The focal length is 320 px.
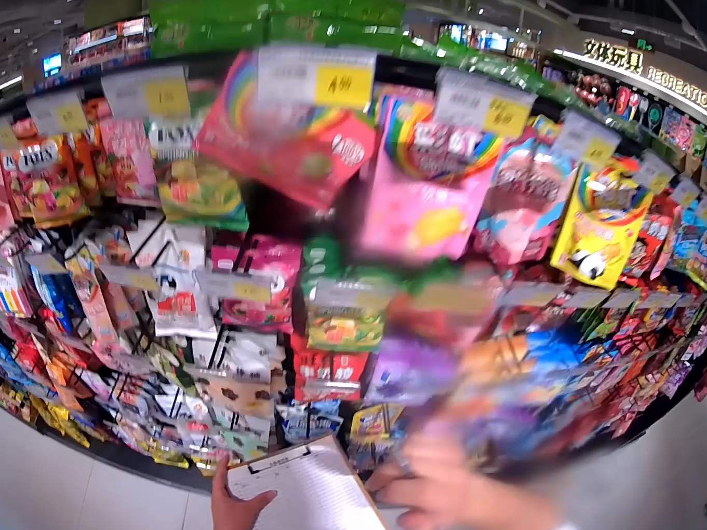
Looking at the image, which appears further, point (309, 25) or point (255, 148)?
point (309, 25)

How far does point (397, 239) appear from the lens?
327 millimetres

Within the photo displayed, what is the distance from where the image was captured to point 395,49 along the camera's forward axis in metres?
0.536

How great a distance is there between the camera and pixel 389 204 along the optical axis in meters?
0.307

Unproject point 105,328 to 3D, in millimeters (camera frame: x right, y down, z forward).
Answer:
(-395, 106, 393)

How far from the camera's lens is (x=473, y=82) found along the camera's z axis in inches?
7.63

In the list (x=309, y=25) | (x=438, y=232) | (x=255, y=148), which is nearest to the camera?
(x=255, y=148)

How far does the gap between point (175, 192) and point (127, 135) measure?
0.399 ft

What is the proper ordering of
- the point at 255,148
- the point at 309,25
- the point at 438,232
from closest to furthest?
the point at 255,148, the point at 438,232, the point at 309,25

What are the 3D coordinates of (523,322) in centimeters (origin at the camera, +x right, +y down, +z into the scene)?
(31.7, 10.6, 52.8)

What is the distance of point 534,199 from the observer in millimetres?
329

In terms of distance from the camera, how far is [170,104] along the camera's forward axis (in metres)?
0.188

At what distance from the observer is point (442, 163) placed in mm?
297

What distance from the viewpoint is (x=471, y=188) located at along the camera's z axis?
12.31 inches

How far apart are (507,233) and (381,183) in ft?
0.570

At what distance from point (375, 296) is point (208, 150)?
10.29 inches

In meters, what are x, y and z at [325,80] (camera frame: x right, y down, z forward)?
(-0.016, -0.124, 0.189)

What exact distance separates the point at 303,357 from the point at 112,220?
0.420 m

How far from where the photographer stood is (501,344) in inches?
19.57

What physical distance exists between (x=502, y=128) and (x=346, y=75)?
0.425 feet

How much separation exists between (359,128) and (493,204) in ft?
0.605
